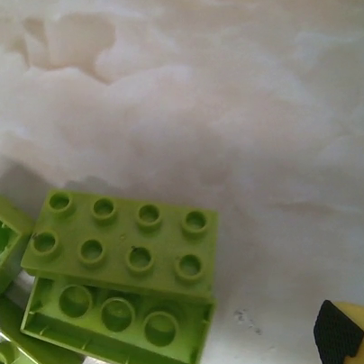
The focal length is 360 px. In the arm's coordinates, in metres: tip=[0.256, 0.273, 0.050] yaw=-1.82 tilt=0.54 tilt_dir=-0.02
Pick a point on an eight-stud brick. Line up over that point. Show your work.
Eight-stud brick: pixel (121, 242)
Spot straight below the gripper: (163, 300)
Error right in the image ~ -0.015 m
Error up in the image ~ 0.019 m
Image right, in the arm's axes = (cos(yaw), sin(yaw)) = (cos(-1.82), sin(-1.82)) = (-0.247, -0.969)
Image up, in the arm's axes = (-sin(yaw), cos(yaw)) = (0.969, -0.247)
Move = error right * image right + error up * image up = -0.015 * (-0.247, -0.969) + 0.019 * (0.969, -0.247) = (0.022, 0.010) m
Target = tip + move = (0.256, 0.273) + (0.022, 0.010) = (0.278, 0.283) m
Distance to move = sqrt(0.022**2 + 0.010**2) = 0.024 m
Lined up to begin with (within 0.02 m)? 0.024 >= 0.02, so no
